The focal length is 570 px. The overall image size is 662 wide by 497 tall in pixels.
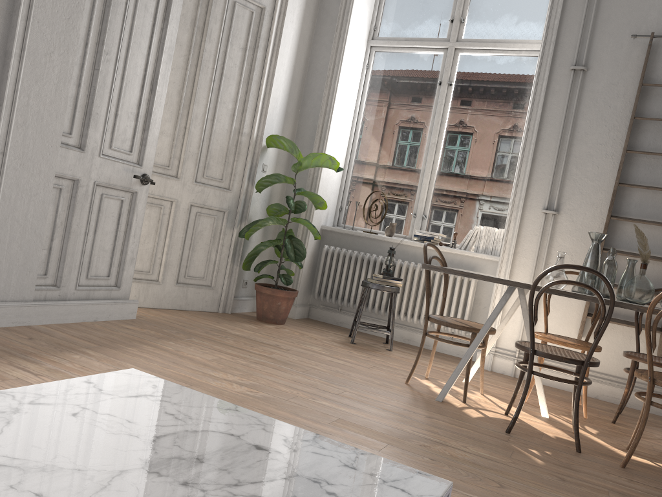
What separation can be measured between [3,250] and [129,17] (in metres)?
1.66

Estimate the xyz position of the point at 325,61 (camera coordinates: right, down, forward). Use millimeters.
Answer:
(-53, -1860, 5551)

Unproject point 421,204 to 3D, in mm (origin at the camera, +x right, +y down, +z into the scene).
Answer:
(872, -470, 5545)

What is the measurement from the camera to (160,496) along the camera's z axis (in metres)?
0.85

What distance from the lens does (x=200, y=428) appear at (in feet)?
3.78

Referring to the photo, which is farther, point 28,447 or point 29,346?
point 29,346

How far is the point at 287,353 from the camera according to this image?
389 centimetres

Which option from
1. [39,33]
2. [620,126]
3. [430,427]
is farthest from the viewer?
[620,126]

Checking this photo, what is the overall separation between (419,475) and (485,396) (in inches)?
110

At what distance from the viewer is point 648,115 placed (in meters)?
4.35

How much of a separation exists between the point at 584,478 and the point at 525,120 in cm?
356

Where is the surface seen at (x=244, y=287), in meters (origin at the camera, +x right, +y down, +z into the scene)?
(-0.81, 0.31, 5.31)

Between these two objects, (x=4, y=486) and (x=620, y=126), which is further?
(x=620, y=126)

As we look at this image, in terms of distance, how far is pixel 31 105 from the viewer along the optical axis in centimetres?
313

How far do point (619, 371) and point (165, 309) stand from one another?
11.8 feet

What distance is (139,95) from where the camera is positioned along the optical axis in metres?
3.85

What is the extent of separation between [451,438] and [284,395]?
0.84 metres

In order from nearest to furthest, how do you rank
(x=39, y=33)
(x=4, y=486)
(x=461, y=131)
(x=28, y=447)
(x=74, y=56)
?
(x=4, y=486)
(x=28, y=447)
(x=39, y=33)
(x=74, y=56)
(x=461, y=131)

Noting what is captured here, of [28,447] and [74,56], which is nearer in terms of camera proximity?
[28,447]

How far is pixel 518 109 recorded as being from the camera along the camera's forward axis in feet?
17.2

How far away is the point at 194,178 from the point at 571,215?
3.05 m

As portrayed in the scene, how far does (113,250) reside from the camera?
389 centimetres

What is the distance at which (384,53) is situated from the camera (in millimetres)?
5846
